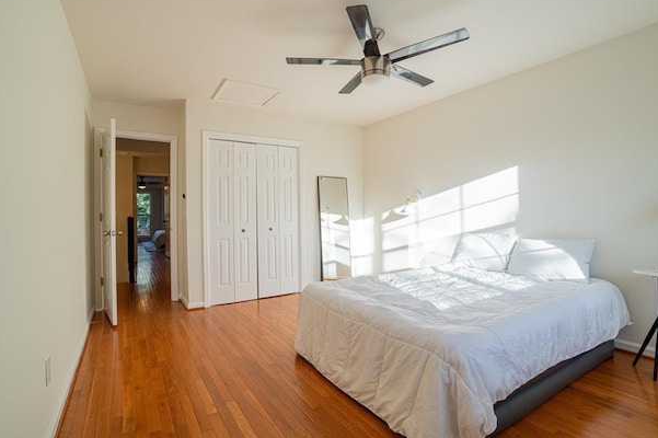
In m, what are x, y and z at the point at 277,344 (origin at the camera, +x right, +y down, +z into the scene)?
(-0.47, 1.14, 3.04)

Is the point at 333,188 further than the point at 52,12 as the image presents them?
Yes

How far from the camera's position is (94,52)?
2866mm

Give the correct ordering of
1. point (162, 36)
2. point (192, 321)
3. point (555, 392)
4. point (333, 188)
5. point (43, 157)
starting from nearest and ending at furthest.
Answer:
point (43, 157) < point (555, 392) < point (162, 36) < point (192, 321) < point (333, 188)

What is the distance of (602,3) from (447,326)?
255 centimetres

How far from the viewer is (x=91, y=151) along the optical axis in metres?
3.89

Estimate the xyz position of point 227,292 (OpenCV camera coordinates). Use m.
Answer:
(-1.34, 0.97, 4.40)

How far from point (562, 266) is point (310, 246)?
3.21 meters

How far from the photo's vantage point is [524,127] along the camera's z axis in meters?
3.44

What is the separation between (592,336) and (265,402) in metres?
2.28

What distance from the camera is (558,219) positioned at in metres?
3.20

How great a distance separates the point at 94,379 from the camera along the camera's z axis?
2434 mm

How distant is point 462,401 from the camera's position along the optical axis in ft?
4.91

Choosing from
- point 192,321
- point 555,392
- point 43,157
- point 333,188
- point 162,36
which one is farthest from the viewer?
point 333,188

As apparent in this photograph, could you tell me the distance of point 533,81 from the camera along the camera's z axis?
3355 mm

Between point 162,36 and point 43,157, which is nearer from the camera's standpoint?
point 43,157

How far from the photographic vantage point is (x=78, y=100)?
2982mm

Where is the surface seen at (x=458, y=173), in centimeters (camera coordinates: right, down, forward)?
(159, -56, 410)

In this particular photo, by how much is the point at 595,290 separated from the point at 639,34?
2113 mm

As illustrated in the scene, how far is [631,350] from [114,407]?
393 cm

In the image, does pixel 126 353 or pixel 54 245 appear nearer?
pixel 54 245

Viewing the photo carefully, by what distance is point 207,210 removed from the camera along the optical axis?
4.27m

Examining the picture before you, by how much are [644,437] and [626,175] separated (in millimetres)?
2008
